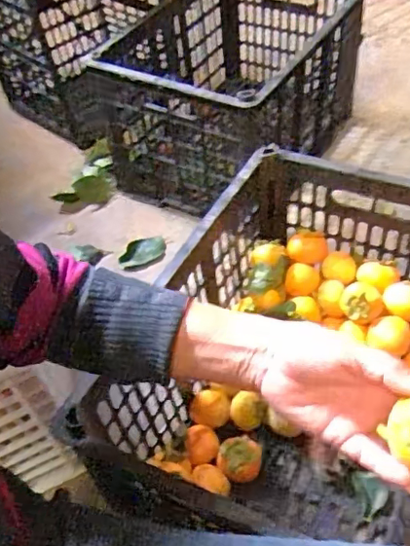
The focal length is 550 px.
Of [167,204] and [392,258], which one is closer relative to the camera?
[392,258]

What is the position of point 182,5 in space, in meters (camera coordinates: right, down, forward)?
(-0.044, -0.550, 1.193)

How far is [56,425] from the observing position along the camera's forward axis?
20.29 inches

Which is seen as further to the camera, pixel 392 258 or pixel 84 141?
pixel 84 141

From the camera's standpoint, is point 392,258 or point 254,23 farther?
point 254,23

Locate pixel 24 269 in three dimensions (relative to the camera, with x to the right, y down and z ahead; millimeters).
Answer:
(-121, -1, 380)

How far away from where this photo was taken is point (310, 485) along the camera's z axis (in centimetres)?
72.3

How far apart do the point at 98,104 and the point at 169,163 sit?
23.9 cm

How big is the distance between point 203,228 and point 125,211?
49.8cm

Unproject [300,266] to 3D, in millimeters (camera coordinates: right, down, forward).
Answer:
(140, -8, 805)

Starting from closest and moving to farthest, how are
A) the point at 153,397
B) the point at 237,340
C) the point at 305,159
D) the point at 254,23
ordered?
the point at 237,340, the point at 153,397, the point at 305,159, the point at 254,23

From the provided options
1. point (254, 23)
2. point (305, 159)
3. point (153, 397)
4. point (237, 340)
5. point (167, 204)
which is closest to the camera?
point (237, 340)

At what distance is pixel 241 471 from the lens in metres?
0.709

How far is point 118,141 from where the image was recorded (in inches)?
46.00

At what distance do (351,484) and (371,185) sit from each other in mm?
396

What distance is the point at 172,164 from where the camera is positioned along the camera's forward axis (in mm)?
1092

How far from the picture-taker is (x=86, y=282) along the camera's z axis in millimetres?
432

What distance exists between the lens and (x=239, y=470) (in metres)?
0.710

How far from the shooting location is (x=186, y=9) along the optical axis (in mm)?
1189

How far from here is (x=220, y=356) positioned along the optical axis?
41.3cm

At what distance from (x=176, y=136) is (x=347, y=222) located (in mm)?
399

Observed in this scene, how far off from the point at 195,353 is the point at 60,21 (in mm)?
1237

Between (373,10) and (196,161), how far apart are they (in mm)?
930
